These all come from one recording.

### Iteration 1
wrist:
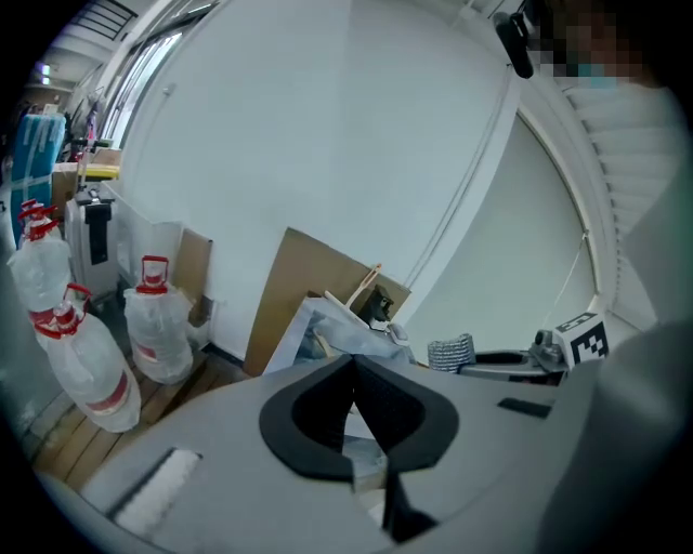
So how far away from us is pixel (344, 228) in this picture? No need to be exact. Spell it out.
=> Twenty-six inches.
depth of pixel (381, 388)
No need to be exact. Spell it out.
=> Three inches.
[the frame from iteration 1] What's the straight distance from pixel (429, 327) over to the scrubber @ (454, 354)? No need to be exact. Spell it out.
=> Twenty-nine inches.
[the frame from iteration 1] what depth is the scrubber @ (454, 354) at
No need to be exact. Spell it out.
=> Seven inches.

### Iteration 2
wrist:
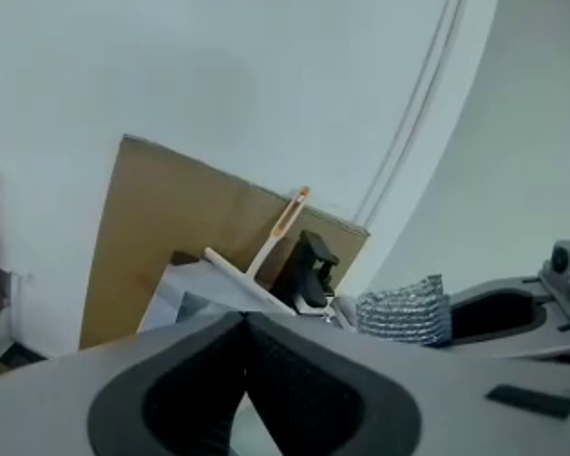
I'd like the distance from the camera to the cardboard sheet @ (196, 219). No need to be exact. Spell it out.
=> Twenty-four inches.
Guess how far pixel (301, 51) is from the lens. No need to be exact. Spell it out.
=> Twenty inches.
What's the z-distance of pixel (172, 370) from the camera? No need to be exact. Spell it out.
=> Three inches.
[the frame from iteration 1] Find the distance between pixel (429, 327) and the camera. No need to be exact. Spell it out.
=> Thirty-three inches.
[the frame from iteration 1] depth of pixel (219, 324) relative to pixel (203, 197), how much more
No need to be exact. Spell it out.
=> Eight inches.
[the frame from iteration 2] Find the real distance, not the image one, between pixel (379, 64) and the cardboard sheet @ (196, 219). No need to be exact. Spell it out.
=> Twenty-two inches.
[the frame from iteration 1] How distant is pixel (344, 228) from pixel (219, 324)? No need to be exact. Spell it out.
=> Thirty-six inches.
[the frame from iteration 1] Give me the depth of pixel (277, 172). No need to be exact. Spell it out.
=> Twenty-three inches.
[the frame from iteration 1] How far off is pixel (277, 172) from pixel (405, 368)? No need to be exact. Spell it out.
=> Thirty-one inches.
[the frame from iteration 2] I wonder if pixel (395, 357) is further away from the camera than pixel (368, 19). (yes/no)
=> No.
